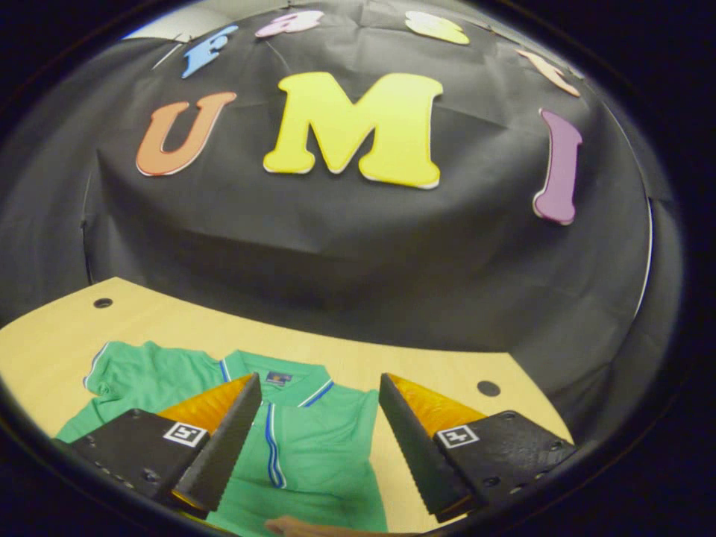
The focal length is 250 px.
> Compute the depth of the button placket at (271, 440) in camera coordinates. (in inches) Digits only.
7.6
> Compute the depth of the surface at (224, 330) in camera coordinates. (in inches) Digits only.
16.1
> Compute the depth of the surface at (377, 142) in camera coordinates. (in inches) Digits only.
14.9
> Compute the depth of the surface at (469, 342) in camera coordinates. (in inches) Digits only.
19.7
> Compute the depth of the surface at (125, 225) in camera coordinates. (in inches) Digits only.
16.8
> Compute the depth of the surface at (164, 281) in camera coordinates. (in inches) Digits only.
19.0
